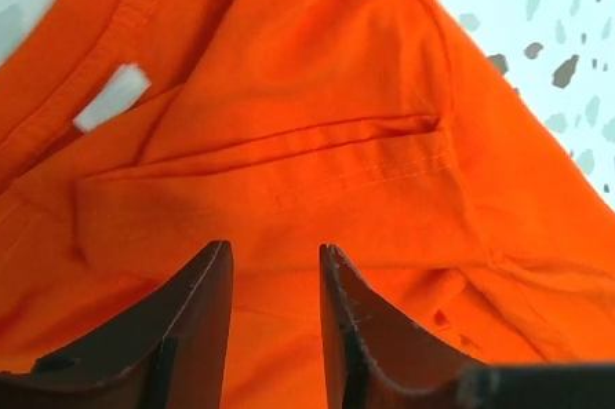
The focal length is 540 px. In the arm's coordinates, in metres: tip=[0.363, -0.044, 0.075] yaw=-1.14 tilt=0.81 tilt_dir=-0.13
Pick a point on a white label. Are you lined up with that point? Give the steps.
White label: pixel (127, 83)
Going straight down, the gripper lands at: (208, 208)
Offset right in the picture ≈ -0.026 m
Offset up in the picture ≈ 0.045 m
Picture right, in the arm's axes = (cos(yaw), sin(yaw)) = (cos(-1.14), sin(-1.14)) = (0.418, -0.909)
Picture up, in the arm's axes = (-sin(yaw), cos(yaw)) = (0.909, 0.418)
Move = offset right × picture right + offset up × picture up = -0.026 × (0.418, -0.909) + 0.045 × (0.909, 0.418) = (0.030, 0.042) m
New position = tip + move = (0.363, -0.044) + (0.030, 0.042) = (0.393, -0.002) m
Distance to move = √(0.030² + 0.042²) = 0.052 m
Lined up (within 0.02 m)? 0.052 ≥ 0.02, so no
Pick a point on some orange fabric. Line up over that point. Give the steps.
Orange fabric: pixel (320, 108)
Going straight down, the gripper lands at: (208, 208)
Offset right in the picture ≈ 0.049 m
Offset up in the picture ≈ 0.035 m
Picture right, in the arm's axes = (cos(yaw), sin(yaw)) = (cos(-1.14), sin(-1.14)) = (0.418, -0.909)
Picture up, in the arm's axes = (-sin(yaw), cos(yaw)) = (0.909, 0.418)
Move = offset right × picture right + offset up × picture up = 0.049 × (0.418, -0.909) + 0.035 × (0.909, 0.418) = (0.052, -0.030) m
New position = tip + move = (0.363, -0.044) + (0.052, -0.030) = (0.415, -0.074) m
Distance to move = √(0.052² + (-0.030)²) = 0.060 m
Lined up before moving (within 0.02 m)? 0.060 ≥ 0.02, so no
